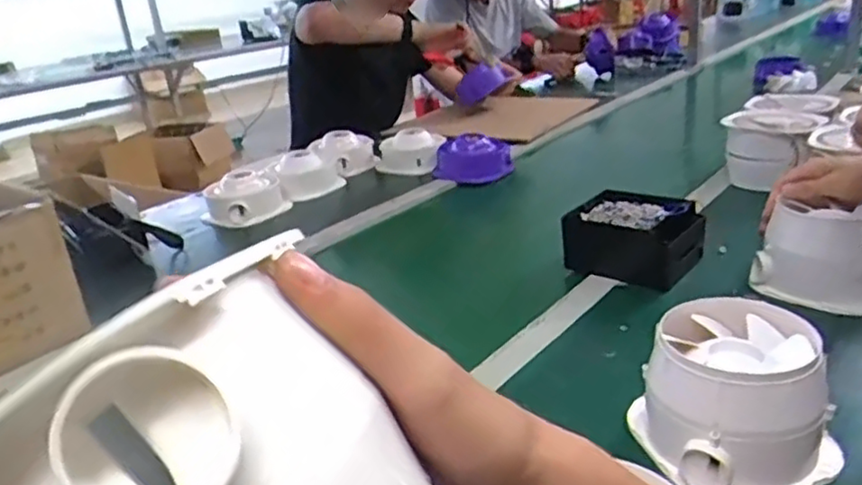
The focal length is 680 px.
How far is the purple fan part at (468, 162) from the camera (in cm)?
129.2
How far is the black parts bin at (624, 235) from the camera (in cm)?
85.8
